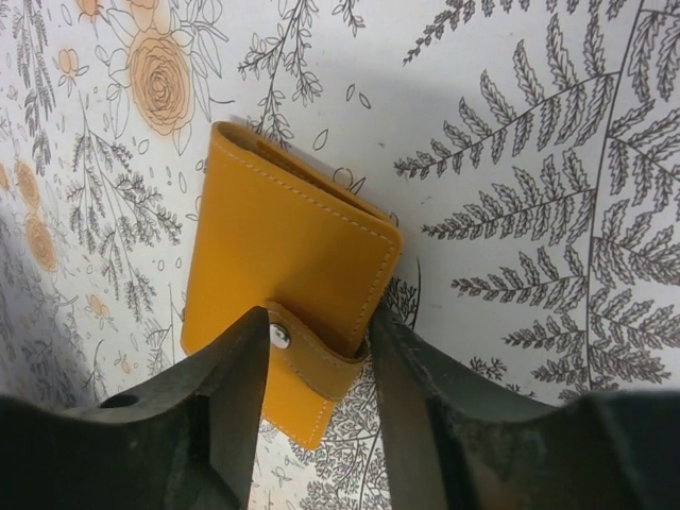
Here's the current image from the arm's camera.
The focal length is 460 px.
<question>Work out how far the surface at column 44, row 480 is from the camera's viewpoint. I need it in millimeters. Reply in plain English.</question>
<answer>The depth is 35 millimetres.</answer>
<question>Work out how far the surface at column 390, row 61 is from the camera's viewpoint. I need it in millimeters. Reply in plain English.</question>
<answer>The depth is 125 millimetres.</answer>
<question>Work out how far the surface at column 398, row 264 is from the camera's viewpoint. I need it in millimeters. Reply in plain English.</question>
<answer>The depth is 143 millimetres.</answer>
<question>Work out how far the surface at column 136, row 145 is from the camera's viewpoint. I need it in millimeters. Reply in plain English.</question>
<answer>The depth is 201 millimetres.</answer>
